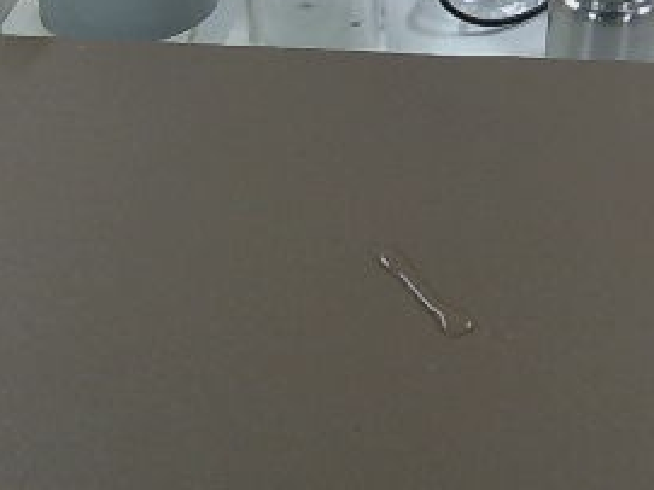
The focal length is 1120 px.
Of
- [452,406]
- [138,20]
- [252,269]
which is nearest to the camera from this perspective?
[452,406]

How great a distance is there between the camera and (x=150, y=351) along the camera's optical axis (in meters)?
0.301

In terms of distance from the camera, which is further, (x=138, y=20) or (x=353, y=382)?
(x=138, y=20)

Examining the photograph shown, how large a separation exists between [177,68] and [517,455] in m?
0.198

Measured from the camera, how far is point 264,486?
0.268 meters

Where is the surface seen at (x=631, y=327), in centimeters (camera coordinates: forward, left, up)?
(29.8, -8.1, -2.2)

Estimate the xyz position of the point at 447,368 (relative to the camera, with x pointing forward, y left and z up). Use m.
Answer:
(0.291, -0.031, -0.032)

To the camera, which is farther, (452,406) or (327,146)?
(327,146)

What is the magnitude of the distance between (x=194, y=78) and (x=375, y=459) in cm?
17.5

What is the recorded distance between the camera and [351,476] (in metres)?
0.268

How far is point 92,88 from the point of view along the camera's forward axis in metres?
0.393

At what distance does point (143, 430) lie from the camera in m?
0.282

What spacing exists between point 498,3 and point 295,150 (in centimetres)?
28.9

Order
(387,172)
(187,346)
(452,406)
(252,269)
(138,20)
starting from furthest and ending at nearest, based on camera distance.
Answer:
(138,20) > (387,172) > (252,269) > (187,346) > (452,406)

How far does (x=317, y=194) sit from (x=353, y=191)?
0.011 metres

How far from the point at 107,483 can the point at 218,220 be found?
0.309 feet

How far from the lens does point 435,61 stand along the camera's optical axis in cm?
39.5

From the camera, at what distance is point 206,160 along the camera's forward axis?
0.360 metres

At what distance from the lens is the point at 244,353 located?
0.299 meters

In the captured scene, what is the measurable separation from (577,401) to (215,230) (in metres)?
0.118

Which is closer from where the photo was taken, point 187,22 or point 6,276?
point 6,276

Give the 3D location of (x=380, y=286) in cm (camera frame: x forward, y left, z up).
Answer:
(31.4, -1.5, -1.1)

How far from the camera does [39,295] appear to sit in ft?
1.045
